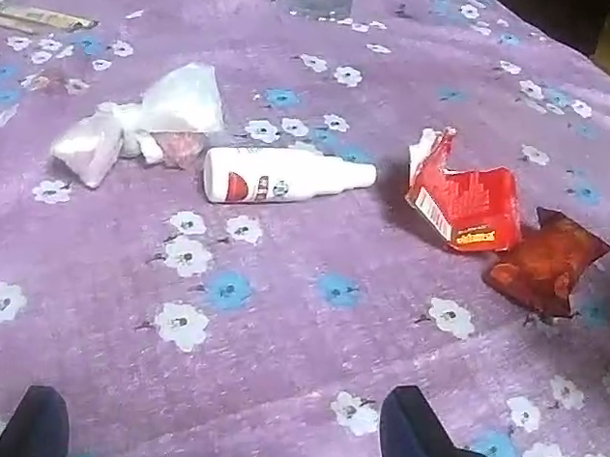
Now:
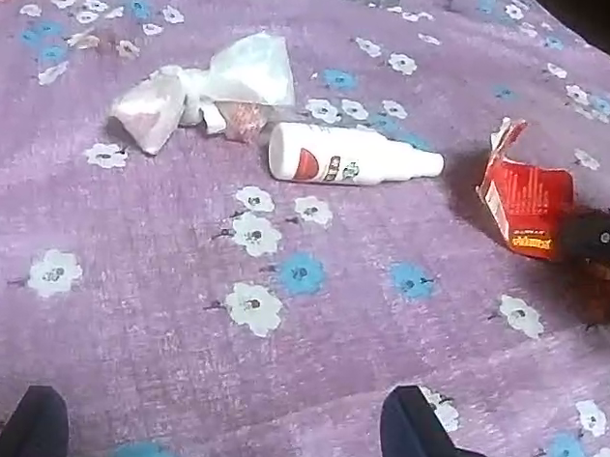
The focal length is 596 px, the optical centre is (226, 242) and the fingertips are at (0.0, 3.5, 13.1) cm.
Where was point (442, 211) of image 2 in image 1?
[374, 221]
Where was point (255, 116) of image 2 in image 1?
[190, 143]
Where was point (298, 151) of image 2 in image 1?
[226, 174]
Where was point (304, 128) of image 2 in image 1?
[232, 151]
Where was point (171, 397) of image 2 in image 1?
[101, 411]
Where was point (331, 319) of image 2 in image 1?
[255, 331]
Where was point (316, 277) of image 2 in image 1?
[243, 293]
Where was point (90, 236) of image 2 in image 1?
[34, 268]
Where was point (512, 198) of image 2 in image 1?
[453, 201]
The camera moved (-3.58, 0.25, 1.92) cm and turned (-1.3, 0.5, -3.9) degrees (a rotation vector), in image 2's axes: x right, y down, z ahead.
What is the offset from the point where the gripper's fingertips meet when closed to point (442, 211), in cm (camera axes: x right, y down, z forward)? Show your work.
Same point in image 1: (374, 221)
Lens distortion: too large to triangulate
Depth ≈ 31.0 cm
Right of the camera ≈ 11.8 cm
Down from the camera ≈ -1.6 cm
From the fingertips = (right, down, depth) - fingertips = (11.8, -1.6, 31.0) - (0.0, 3.5, 13.1) = (11.8, -5.1, 17.9) cm
Between the fingers? no
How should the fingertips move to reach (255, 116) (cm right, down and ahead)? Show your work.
Same point in image 1: (190, 143)
Lens distortion: small
Without the rotation = (190, 143) rotated by (1.3, -0.5, 3.9) degrees = (192, 127)
Shift in x = 192 - 255 = -63 px
Pixels from centre = 192 - 226 = -34 px
Depth = (focal length × move right - pixels from centre × move ahead) / shift = (596 × (-3.58) - (-34) × 1.92) / (-63) = (-2133.68 - (-65.28)) / (-63) = -2068.4 / (-63) = 32.8 cm
Right of the camera = (x - centre x) × depth / focal length = (255 - 226) × 32.8 / 596 = 1.6 cm
Down from the camera = (y - centre y) × depth / focal length = (116 - 242) × 32.8 / 596 = -6.9 cm
From the fingertips = (right, down, depth) - fingertips = (1.6, -6.9, 32.8) - (0.0, 3.5, 13.1) = (1.6, -10.4, 19.7) cm
Between the fingers? no
